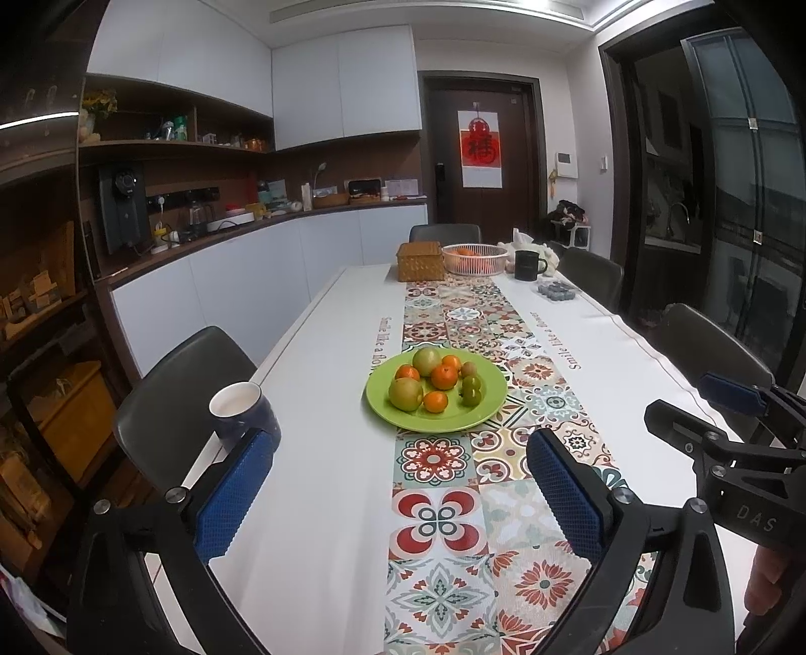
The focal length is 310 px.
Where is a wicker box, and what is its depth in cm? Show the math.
Location: (418, 260)
Edge pixels: (397, 262), (442, 260)
Apparent size = √((442 - 397)² + (262 - 260)²) = 45 px
Real size ≈ 15.1 cm
Depth = focal length · real size / apparent size = 310 · 15.1 / 45 = 104.0 cm
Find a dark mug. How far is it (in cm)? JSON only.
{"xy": [230, 403], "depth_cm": 37.7}
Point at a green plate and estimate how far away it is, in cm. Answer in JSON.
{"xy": [457, 417], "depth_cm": 42.1}
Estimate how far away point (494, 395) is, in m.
0.45
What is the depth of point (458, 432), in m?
0.41
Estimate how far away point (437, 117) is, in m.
2.00
